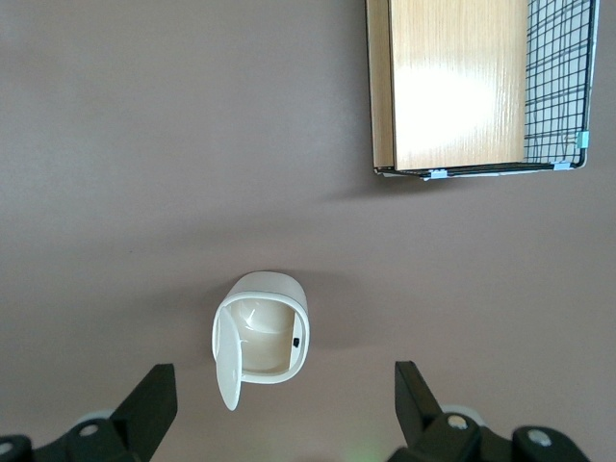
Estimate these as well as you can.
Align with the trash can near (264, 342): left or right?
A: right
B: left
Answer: B
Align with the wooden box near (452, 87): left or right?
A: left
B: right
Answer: B
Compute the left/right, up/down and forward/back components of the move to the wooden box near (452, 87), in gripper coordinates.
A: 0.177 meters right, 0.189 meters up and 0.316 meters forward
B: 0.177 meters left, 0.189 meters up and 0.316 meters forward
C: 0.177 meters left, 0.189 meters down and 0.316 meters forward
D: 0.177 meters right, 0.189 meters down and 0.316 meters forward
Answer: A
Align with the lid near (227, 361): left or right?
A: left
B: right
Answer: A
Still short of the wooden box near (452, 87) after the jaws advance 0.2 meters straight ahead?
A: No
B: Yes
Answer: B
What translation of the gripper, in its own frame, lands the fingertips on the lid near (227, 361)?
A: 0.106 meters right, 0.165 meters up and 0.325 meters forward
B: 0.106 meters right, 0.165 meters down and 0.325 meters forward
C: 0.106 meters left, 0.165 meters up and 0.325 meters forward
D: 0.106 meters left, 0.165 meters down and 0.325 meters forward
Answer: D
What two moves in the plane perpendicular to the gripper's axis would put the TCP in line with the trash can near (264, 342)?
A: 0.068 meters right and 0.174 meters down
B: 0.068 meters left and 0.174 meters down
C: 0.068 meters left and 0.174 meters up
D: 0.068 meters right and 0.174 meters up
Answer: B
